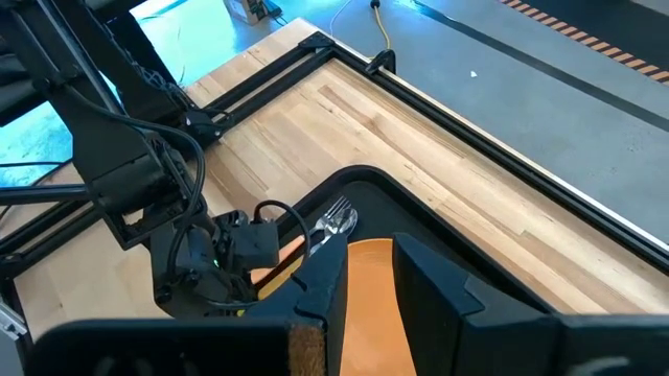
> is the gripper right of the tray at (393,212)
nope
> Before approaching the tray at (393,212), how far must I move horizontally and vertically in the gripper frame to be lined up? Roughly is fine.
right: 7 centimeters, down: 17 centimeters
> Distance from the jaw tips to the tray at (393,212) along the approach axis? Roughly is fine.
40 centimeters
